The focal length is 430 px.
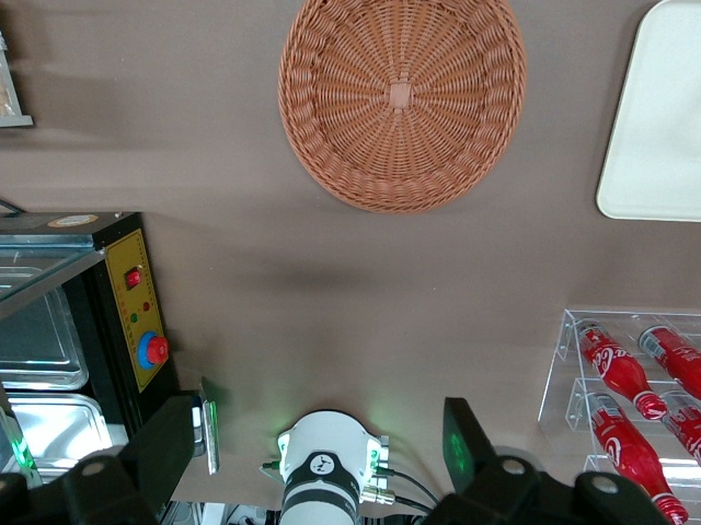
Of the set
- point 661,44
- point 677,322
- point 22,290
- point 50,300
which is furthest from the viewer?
point 677,322

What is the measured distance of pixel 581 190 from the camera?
0.588 metres

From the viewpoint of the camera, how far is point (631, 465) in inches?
20.10

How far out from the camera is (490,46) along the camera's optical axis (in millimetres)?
505

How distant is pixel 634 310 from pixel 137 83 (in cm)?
79.5

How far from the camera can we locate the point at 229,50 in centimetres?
54.8

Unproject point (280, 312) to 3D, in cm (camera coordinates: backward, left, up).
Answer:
(-69.0, 11.8, -7.1)

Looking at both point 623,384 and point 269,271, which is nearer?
point 623,384

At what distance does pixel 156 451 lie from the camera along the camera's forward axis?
0.120 m

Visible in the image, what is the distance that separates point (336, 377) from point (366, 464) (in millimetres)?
151

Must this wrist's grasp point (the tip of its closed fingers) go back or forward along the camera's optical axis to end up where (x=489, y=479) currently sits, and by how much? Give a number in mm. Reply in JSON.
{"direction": "back", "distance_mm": 63}

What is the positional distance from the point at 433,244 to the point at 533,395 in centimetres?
32.8

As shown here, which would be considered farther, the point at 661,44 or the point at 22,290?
the point at 661,44

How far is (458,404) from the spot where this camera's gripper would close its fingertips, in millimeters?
53

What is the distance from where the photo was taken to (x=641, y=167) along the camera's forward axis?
571 mm

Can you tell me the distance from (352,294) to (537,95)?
1.240 ft

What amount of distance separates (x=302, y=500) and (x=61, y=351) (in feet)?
1.375

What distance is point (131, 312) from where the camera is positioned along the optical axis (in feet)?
1.996

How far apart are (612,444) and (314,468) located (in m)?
0.412

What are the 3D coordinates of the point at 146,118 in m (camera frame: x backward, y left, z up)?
(-0.587, 0.288, 0.208)

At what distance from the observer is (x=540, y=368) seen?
70.0 cm

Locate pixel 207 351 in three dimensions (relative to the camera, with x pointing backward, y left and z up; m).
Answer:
(-0.728, 0.251, -0.143)

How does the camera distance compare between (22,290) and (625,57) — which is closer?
(22,290)

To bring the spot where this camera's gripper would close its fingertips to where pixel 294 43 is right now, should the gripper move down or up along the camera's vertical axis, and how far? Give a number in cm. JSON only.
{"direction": "up", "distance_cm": 31.3}

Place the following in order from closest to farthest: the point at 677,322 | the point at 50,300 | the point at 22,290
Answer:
the point at 22,290 → the point at 50,300 → the point at 677,322

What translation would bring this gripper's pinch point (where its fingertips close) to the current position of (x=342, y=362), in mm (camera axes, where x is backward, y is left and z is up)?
(-556, 7, -107)

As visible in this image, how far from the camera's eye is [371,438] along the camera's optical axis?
75.5cm
